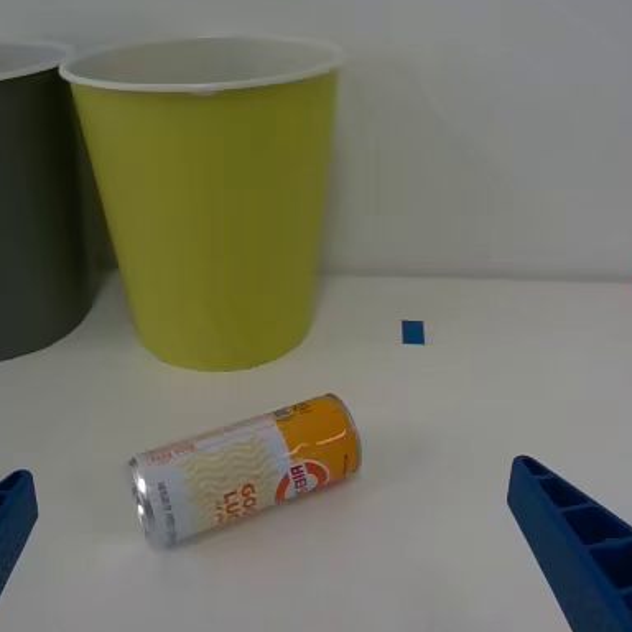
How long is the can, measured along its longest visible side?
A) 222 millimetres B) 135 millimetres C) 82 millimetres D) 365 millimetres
B)
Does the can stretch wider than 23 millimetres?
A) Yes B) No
A)
